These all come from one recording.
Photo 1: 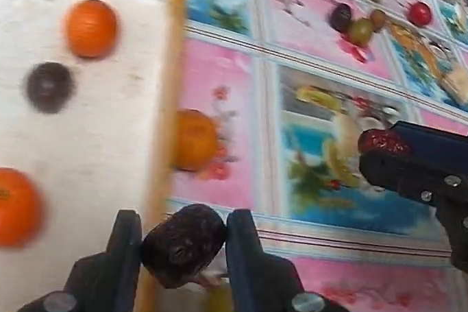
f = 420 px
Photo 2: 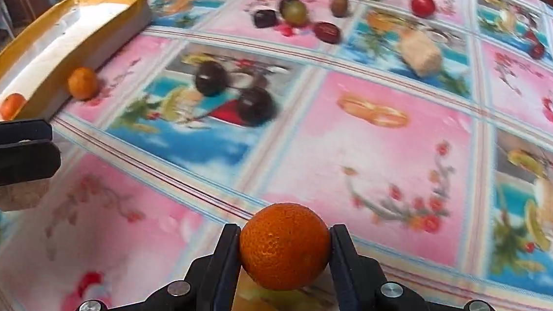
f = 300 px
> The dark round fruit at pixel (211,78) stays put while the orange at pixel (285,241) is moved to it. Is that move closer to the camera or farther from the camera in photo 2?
farther
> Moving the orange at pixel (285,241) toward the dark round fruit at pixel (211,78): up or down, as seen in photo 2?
up
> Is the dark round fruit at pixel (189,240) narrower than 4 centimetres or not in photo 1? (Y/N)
Y
